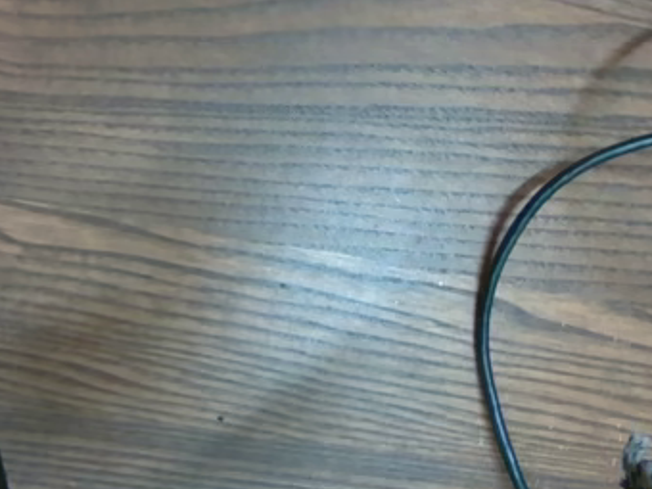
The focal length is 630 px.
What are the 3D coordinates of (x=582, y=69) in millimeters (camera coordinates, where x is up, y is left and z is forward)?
(74, -108, 265)

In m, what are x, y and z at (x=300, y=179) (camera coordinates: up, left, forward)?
(0.025, 0.010, 0.243)

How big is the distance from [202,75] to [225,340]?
0.101m

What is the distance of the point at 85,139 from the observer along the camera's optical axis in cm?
23.2

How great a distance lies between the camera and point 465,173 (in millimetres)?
254

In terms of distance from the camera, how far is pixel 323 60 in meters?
0.248

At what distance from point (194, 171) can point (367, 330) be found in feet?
0.295

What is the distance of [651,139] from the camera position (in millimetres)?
264

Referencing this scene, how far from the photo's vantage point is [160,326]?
0.230 m

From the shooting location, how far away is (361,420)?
0.239 m

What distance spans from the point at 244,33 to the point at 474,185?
0.109 m

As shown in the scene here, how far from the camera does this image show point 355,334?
0.241 meters

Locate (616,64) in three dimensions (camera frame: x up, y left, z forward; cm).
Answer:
(7.7, -12.4, 26.8)

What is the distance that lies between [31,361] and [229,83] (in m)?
0.126

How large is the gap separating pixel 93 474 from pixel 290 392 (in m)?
0.077

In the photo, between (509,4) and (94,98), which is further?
(509,4)

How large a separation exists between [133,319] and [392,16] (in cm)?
15.7

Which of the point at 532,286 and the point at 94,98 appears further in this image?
the point at 532,286

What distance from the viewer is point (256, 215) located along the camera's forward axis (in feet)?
0.785

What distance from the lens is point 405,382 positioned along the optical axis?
24.3cm

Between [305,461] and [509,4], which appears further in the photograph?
[509,4]
